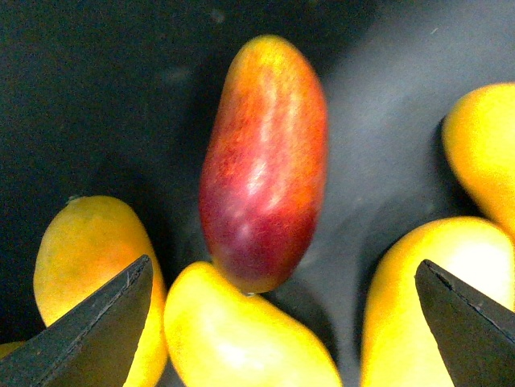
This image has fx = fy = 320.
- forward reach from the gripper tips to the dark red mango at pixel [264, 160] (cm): 4.1
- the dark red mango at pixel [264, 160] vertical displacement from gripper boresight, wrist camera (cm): up 1.9
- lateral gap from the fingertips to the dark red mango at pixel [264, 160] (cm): left 0.5
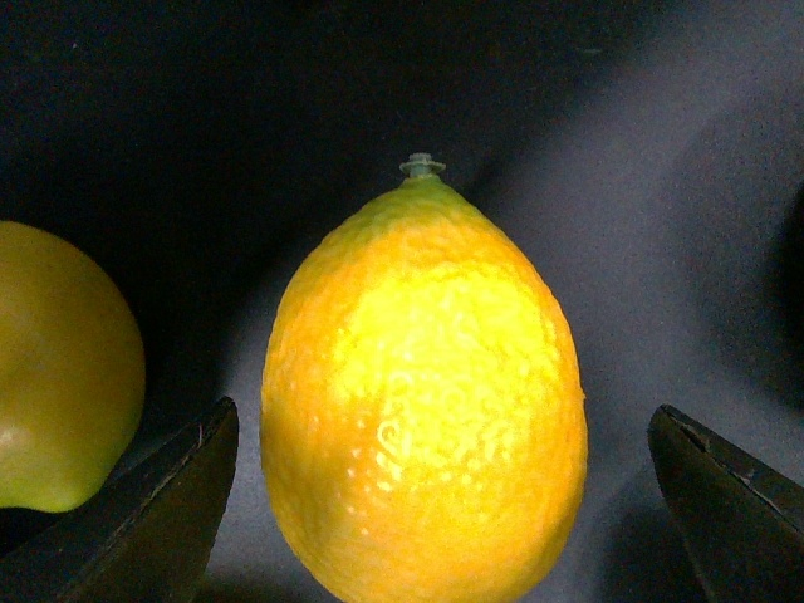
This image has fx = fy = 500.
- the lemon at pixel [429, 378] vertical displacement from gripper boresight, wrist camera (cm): up 2.6
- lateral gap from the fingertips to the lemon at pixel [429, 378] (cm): left 0.4
